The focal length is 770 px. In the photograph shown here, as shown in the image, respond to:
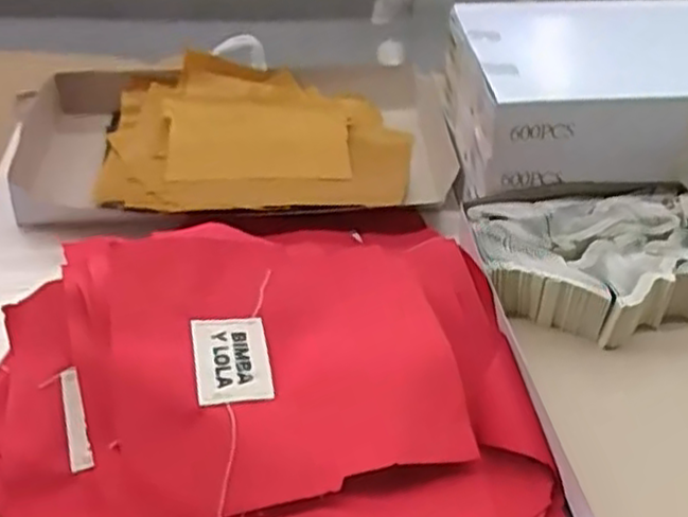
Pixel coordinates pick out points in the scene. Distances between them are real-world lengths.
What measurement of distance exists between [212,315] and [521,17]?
0.335 m

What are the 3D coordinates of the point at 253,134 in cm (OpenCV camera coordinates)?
(-7.1, -10.0, 63.6)

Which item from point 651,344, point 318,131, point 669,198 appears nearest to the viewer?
point 651,344

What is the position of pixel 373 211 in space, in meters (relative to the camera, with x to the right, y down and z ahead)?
(0.022, -0.034, 0.561)

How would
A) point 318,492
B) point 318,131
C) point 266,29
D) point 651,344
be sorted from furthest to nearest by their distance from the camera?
point 266,29
point 318,131
point 651,344
point 318,492

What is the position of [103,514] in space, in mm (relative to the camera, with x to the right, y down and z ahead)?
(-109, 117, 354)

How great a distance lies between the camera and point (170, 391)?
363 mm

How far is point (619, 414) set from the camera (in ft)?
1.292

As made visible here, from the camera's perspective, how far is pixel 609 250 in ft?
1.522

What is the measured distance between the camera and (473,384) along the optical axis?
39.0cm

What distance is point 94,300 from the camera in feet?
1.293

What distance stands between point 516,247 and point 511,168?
59 millimetres

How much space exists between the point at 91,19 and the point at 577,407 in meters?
0.824

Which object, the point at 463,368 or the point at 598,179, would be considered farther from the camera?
the point at 598,179

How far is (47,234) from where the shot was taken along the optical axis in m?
0.562

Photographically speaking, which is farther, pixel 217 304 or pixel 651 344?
pixel 651 344

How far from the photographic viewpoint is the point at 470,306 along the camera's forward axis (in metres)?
0.457

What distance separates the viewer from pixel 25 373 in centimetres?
41.0

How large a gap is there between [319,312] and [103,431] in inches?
4.76

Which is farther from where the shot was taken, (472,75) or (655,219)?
(472,75)

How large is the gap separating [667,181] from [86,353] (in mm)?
381

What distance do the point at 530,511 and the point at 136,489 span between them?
184 mm

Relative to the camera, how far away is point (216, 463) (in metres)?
0.349
